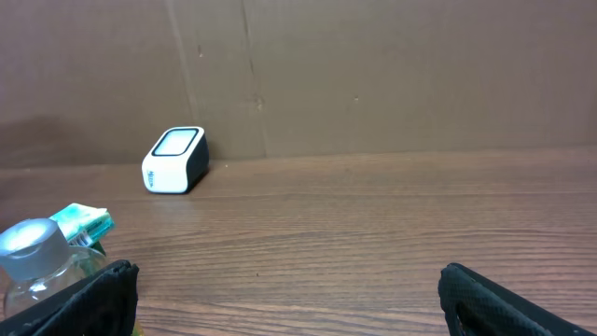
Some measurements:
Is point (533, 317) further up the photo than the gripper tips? no
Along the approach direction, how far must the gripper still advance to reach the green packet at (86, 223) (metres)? approx. 0.161 m
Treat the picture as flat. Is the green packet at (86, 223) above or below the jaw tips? above
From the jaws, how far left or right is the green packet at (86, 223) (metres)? left: 0.198 m
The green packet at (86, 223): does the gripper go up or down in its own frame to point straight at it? down
